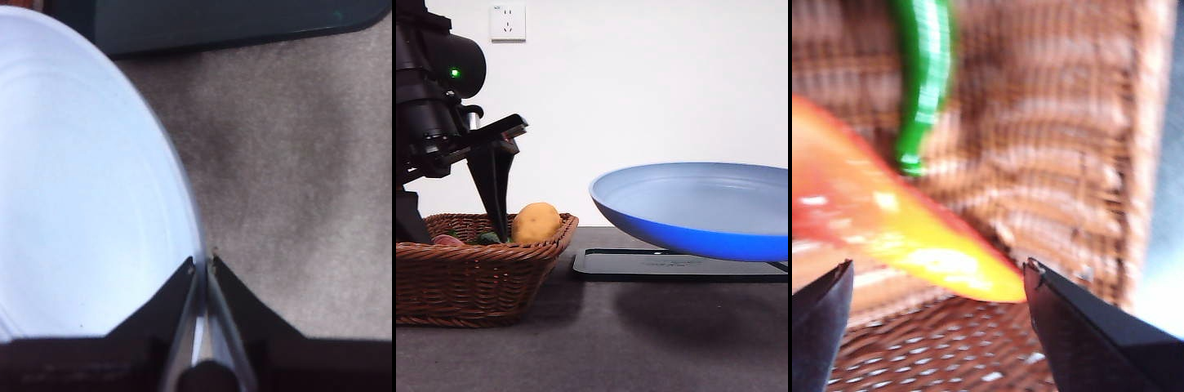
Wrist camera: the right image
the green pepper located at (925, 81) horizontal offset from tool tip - left 0.005 m
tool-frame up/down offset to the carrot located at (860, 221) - up 0.021 m
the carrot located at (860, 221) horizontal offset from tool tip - left 0.026 m
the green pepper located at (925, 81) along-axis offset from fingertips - 0.016 m
